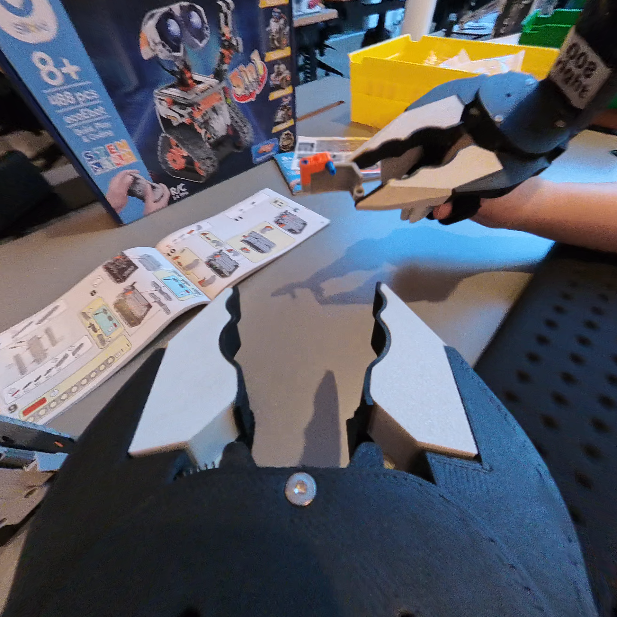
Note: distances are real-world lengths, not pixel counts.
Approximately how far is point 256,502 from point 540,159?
0.844ft

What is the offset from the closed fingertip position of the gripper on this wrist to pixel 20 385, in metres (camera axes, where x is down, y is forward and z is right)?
(0.079, 0.066, -0.243)

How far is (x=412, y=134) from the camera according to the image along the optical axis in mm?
188

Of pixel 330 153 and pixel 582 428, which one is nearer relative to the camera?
pixel 582 428

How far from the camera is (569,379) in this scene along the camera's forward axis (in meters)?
0.188

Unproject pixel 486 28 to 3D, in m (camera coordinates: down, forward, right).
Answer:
(-1.020, 0.944, 0.650)

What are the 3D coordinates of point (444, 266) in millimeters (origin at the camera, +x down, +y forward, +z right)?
(-47, 289, 152)

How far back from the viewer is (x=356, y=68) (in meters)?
0.463

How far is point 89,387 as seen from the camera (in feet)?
0.704

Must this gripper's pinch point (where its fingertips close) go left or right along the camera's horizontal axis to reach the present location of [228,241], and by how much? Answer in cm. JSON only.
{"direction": "left", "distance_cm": 9.6}

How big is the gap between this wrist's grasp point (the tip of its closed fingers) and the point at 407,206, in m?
0.101

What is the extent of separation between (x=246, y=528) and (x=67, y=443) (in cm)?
21.4

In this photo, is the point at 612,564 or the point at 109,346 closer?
the point at 612,564

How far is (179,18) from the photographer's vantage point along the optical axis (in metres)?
0.266

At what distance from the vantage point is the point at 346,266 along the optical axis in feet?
0.962

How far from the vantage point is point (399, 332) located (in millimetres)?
96

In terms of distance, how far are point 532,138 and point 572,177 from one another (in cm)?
33.0

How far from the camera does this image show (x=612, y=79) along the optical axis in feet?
0.502

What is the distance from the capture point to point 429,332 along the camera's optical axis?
96 mm

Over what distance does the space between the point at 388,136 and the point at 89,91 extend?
294mm

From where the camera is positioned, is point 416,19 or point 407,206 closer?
point 407,206

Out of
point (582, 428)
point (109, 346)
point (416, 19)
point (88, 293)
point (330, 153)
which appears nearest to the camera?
point (582, 428)

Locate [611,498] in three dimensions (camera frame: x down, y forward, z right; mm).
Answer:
(109, 148, 173)

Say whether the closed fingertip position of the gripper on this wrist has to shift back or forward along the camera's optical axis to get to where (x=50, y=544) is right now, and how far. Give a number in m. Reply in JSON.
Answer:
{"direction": "back", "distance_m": 0.106}

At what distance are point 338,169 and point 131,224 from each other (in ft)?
1.017

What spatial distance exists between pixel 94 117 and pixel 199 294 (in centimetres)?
21.2

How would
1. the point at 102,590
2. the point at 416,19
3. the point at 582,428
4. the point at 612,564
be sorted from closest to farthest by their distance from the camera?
the point at 102,590 → the point at 612,564 → the point at 582,428 → the point at 416,19
